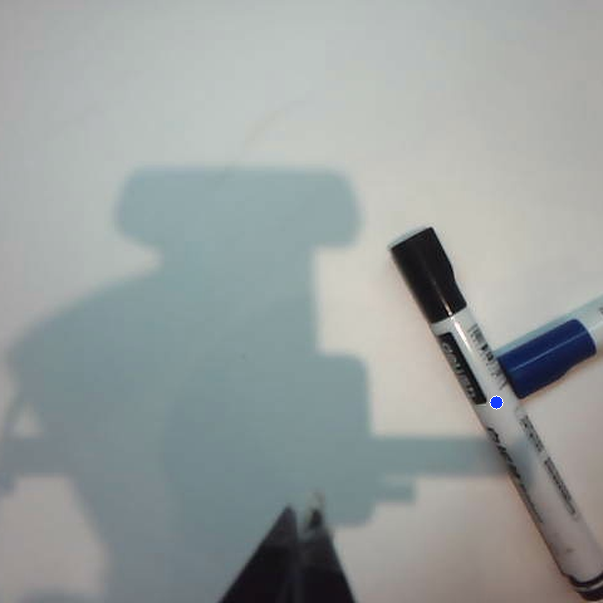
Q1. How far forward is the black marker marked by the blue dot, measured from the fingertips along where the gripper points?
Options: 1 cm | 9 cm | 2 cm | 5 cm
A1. 9 cm

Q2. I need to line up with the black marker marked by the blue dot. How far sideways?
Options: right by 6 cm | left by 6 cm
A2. right by 6 cm

